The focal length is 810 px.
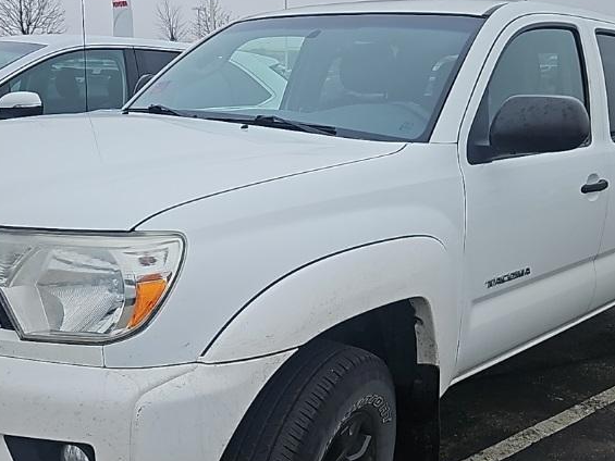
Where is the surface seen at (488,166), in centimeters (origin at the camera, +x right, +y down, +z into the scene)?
(62, -22, 280)

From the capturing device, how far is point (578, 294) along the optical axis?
350 cm

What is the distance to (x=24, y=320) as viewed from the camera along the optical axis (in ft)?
6.09

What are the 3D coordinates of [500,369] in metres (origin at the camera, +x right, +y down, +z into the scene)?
(1.10, 0.79, 4.59)

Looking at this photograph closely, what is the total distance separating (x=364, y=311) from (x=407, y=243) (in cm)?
28

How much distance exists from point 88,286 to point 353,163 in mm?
881

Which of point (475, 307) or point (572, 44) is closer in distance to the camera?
point (475, 307)

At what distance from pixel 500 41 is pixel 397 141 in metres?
0.69

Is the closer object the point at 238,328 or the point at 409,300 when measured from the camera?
the point at 238,328

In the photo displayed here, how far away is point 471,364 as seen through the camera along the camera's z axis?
2.96 meters

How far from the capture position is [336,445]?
2307 mm

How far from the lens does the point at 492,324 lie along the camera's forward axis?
117 inches

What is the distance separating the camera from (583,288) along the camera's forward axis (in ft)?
11.6

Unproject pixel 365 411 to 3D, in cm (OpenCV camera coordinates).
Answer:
(17, 53, 235)

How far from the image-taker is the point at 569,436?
3.76 meters

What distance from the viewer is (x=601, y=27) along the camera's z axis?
12.6 ft

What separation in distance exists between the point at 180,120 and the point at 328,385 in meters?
1.38

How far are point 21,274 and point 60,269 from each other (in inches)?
3.8

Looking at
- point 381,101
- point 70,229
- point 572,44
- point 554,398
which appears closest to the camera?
point 70,229

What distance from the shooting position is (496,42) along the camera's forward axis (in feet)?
9.91

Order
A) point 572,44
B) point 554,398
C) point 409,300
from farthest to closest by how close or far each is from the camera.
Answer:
point 554,398 > point 572,44 > point 409,300

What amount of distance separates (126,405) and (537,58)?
2.31 metres

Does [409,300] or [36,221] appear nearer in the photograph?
[36,221]
